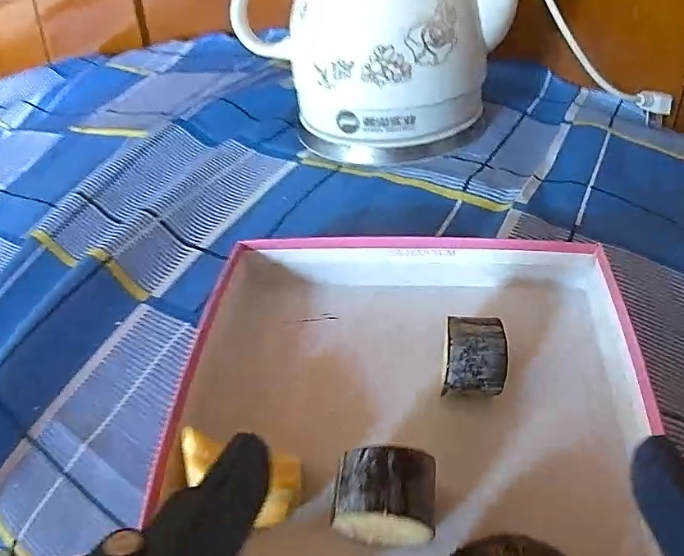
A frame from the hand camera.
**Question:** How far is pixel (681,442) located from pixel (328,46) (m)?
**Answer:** Straight line: 0.31 meters.

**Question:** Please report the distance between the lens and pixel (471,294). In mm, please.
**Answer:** Maybe 251 millimeters.

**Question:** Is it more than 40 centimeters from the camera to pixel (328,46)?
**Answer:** No.

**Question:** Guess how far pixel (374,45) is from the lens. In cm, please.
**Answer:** Depth: 31 centimeters.

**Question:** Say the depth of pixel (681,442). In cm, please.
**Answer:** Approximately 18 centimeters.

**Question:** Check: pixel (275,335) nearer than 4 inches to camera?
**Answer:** No.

